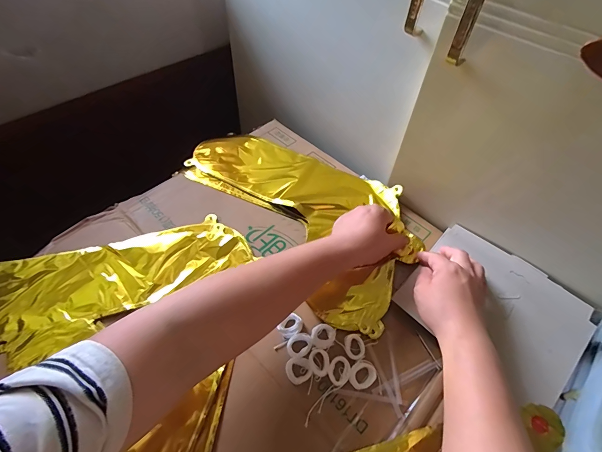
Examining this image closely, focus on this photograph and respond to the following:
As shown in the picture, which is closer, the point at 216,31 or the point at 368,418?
the point at 368,418

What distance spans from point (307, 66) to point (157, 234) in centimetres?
59.6

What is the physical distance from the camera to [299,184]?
0.542 metres

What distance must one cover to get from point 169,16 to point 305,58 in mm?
335

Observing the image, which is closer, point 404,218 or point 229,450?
point 229,450

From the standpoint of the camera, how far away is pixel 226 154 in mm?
596

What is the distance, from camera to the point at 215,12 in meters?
0.896

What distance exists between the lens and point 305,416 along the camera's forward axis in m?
0.354

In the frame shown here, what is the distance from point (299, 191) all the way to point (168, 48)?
0.664m

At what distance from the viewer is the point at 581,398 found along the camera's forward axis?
0.370 metres

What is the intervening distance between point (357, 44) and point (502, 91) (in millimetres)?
414

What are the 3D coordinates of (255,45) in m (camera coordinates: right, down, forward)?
(-0.110, -0.434, 0.819)

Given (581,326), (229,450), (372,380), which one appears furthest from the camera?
(581,326)

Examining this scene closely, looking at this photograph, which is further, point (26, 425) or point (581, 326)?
point (581, 326)

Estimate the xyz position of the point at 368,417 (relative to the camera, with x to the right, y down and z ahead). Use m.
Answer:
(0.072, 0.202, 0.359)

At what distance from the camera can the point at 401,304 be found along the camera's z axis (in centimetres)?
42.8

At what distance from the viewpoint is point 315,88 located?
90.0 cm

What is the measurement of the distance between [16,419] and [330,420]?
10.59 inches

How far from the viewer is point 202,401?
13.98 inches

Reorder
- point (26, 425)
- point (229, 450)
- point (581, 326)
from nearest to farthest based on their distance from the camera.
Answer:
point (26, 425)
point (229, 450)
point (581, 326)

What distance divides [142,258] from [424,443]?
39.3 centimetres

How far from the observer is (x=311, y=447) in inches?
13.37

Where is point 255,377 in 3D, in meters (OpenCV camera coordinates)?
(-0.050, 0.166, 0.373)
